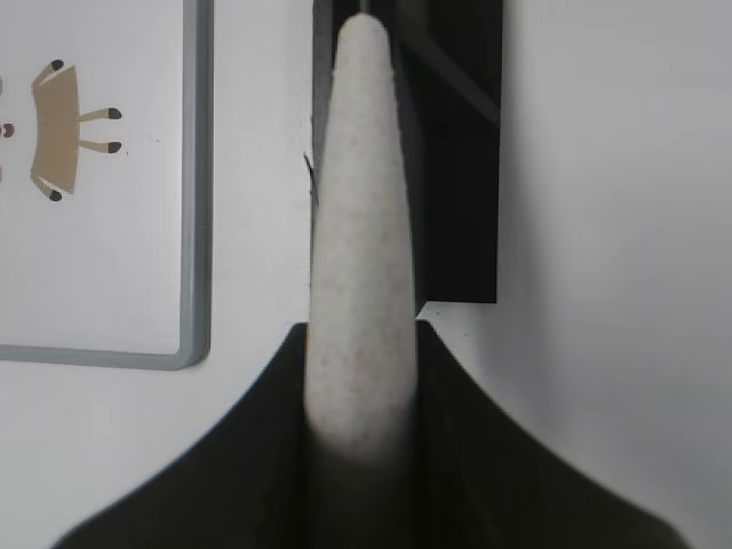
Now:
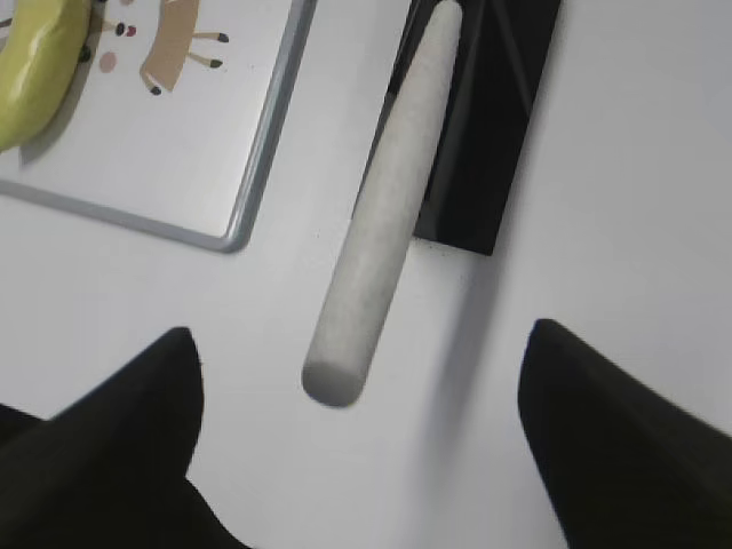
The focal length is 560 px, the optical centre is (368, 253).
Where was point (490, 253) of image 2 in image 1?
[494, 300]
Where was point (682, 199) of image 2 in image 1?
[714, 184]
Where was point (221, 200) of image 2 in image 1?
[164, 308]
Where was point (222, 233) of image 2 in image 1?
[176, 349]
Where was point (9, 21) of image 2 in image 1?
out of view
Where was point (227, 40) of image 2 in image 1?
[119, 116]
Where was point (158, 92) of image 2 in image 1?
[58, 196]
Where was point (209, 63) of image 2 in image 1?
[107, 148]
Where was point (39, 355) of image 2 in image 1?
[20, 520]
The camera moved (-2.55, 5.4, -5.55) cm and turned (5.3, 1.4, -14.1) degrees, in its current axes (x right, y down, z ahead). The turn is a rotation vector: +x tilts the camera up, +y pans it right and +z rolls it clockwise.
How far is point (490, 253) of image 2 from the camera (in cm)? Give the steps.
Match in image 1: (494, 300)
Lens distortion: small
Without the rotation = (494, 300) rotated by (-5.3, -1.4, 14.1) degrees = (460, 380)
Shift in y = 380 - 253 = 127 px
Pixels from centre = 380 - 253 = 127 px
Depth = (focal length × move down - pixels from centre × move ahead) / shift = (560 × 5.4 - 127 × (-5.55)) / 127 = (3024 - (-704.85)) / 127 = 3728.85 / 127 = 29.4 cm
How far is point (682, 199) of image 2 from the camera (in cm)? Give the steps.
Match in image 1: (714, 184)
Lens distortion: small
Without the rotation = (714, 184) rotated by (-5.3, -1.4, 14.1) degrees = (695, 319)
Shift in y = 319 - 199 = 120 px
Pixels from centre = 319 - 253 = 66 px
Depth = (focal length × move down - pixels from centre × move ahead) / shift = (560 × 5.4 - 66 × (-5.55)) / 120 = (3024 - (-366.3)) / 120 = 3390.3 / 120 = 28.3 cm
